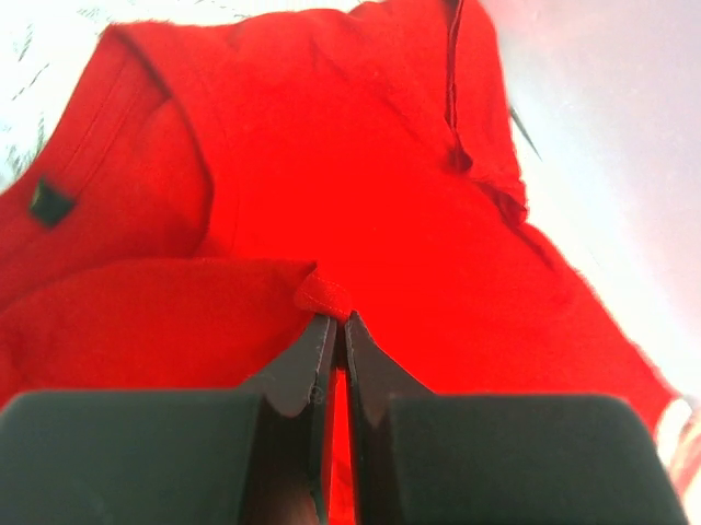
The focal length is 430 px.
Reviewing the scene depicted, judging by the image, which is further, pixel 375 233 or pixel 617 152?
pixel 617 152

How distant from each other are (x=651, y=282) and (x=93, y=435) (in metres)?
0.496

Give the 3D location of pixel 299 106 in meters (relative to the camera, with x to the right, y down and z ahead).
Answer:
(-0.024, -0.091, 0.243)

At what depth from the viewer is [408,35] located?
0.912 ft

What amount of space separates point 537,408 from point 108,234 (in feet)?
0.688

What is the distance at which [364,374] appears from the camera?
0.087 metres

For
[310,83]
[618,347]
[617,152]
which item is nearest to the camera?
[310,83]

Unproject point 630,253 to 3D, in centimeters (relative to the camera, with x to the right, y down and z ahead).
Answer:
(27.0, -1.3, 39.8)

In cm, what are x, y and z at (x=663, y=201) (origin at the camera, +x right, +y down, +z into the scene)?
(25.1, -5.1, 33.1)

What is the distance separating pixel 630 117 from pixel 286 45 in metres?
0.239

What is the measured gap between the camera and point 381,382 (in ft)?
0.272

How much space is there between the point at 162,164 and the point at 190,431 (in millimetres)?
204

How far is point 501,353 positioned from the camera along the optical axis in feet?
1.146

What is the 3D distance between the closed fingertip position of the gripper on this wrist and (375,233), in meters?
0.136

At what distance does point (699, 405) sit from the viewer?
538mm

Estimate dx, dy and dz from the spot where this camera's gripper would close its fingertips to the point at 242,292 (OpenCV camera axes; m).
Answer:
(-0.039, -0.007, 0.025)

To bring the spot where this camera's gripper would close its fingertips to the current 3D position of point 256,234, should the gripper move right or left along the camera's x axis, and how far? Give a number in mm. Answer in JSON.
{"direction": "left", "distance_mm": 46}

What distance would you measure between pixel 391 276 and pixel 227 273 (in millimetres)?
137

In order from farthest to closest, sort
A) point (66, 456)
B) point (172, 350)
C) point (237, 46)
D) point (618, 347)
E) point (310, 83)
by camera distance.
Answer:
point (618, 347) > point (310, 83) > point (237, 46) > point (172, 350) > point (66, 456)

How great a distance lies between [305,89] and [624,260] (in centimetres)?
35.1

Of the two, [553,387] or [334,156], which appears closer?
[334,156]

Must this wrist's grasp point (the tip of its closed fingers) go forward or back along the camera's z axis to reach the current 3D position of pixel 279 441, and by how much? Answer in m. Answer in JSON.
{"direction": "back", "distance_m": 0.106}

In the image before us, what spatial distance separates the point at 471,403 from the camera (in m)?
0.033

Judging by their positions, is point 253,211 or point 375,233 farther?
point 375,233

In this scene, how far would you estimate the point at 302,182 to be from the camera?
25.0cm

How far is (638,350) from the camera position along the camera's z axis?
1.529 ft

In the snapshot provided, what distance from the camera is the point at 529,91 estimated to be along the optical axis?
0.325m
